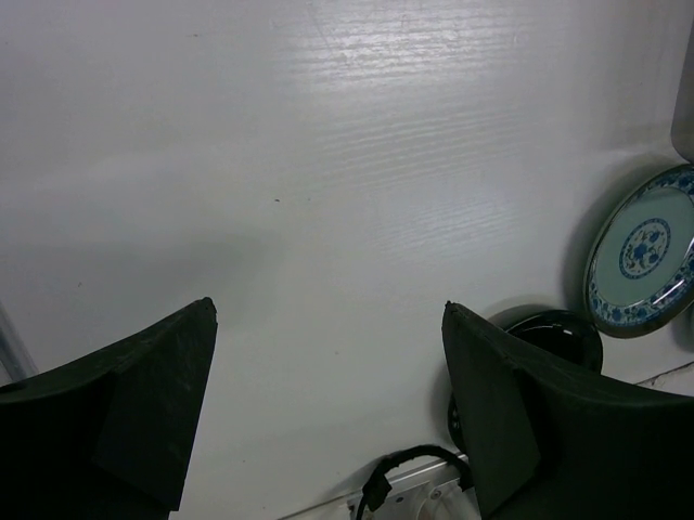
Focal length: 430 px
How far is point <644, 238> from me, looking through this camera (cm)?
34.6
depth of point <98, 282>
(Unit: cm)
22.7
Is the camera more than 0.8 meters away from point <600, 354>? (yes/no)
no
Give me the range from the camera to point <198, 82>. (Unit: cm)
20.7
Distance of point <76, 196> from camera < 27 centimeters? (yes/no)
yes
